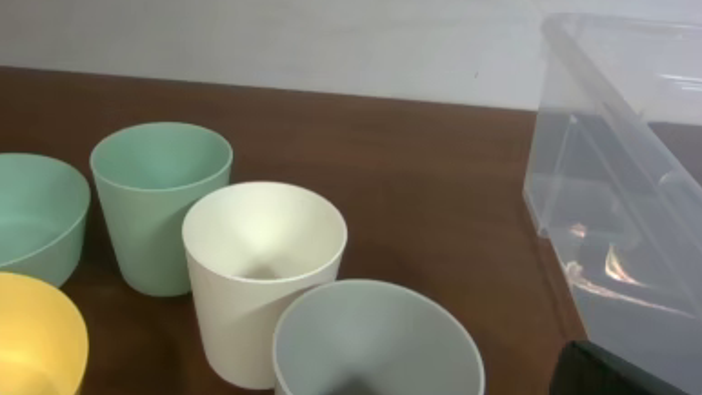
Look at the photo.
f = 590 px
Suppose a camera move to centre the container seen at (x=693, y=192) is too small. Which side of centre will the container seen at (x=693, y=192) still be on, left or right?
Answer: Right
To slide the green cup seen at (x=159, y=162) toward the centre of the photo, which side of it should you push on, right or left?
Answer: Left
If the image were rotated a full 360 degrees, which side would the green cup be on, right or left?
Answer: Left
